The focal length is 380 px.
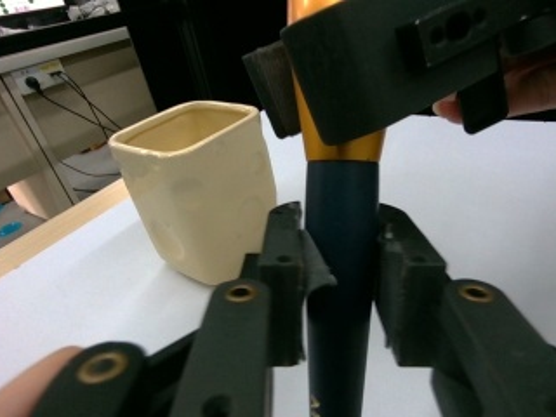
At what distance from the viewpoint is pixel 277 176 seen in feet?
1.354

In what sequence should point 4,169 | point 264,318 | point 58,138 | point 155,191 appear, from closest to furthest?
1. point 264,318
2. point 155,191
3. point 4,169
4. point 58,138

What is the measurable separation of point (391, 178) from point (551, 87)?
0.808ft

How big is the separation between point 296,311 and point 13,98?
62.76 inches

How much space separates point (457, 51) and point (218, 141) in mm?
171

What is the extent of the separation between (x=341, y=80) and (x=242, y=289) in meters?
0.044

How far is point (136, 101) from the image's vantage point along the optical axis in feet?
5.583

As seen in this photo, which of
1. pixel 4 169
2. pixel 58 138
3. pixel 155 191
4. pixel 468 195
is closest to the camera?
pixel 155 191

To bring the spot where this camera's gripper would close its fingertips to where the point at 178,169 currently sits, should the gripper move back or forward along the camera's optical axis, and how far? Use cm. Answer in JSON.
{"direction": "forward", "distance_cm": 11.0}

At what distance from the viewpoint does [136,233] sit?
1.189 feet

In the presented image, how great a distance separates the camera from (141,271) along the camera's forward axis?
0.312 meters

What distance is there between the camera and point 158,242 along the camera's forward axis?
27.7cm

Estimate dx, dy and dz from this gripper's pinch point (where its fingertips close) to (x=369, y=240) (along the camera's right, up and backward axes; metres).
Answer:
(0.004, 0.000, 0.026)

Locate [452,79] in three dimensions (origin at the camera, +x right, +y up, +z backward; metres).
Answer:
(0.036, 0.027, -0.075)

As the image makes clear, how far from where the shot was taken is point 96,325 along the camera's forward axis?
0.271 m

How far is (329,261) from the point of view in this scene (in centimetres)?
8.6

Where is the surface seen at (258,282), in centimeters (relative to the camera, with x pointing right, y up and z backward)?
(-0.4, -1.4, -7.1)

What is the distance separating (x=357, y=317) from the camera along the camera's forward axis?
86 millimetres

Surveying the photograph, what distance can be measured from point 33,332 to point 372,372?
0.234 meters

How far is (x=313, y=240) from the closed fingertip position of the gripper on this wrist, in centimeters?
2.5

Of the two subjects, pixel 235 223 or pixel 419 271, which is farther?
pixel 235 223

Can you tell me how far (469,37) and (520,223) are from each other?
26.4 centimetres

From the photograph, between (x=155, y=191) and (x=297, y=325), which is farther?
(x=155, y=191)

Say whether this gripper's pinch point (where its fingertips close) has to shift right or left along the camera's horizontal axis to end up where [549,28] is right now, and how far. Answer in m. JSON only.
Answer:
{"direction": "right", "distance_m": 0.037}

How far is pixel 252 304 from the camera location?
0.066 meters

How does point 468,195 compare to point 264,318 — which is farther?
point 468,195

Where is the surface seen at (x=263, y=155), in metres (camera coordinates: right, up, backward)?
(-0.010, 0.036, -0.261)
